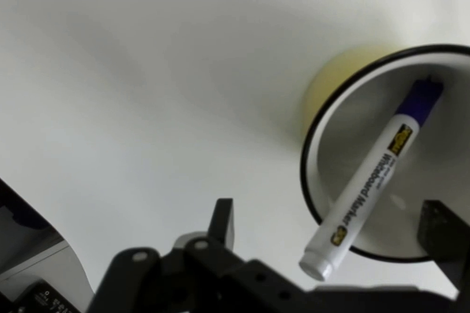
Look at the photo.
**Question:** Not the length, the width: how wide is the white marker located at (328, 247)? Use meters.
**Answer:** Probably around 0.015 meters.

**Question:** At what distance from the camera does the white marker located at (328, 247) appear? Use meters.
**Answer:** Roughly 0.146 meters.

